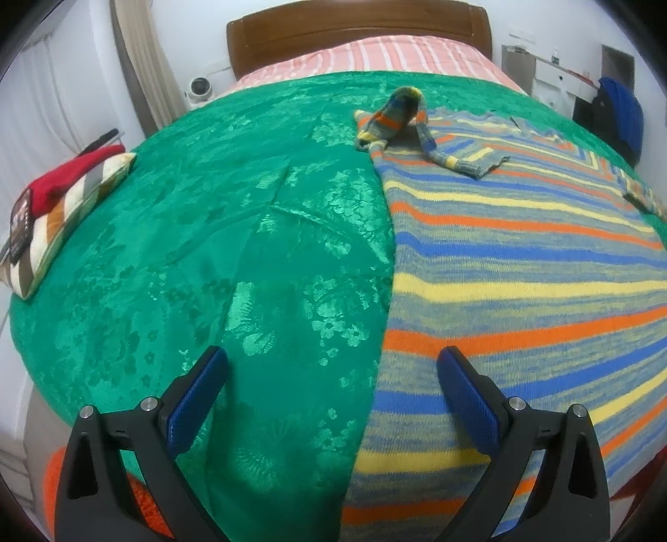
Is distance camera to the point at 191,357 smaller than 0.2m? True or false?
True.

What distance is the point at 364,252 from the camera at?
About 147mm.

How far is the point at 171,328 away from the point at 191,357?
About 28mm.

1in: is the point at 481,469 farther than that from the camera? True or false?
True.

